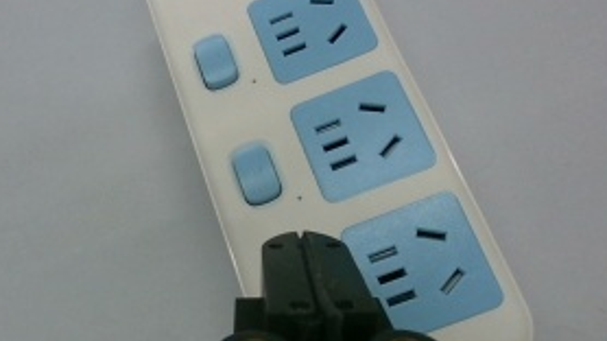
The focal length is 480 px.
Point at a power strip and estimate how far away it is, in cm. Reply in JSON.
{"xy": [324, 156], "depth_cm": 14.0}
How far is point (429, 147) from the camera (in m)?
0.14
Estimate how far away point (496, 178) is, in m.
0.16
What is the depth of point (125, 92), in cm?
19.2
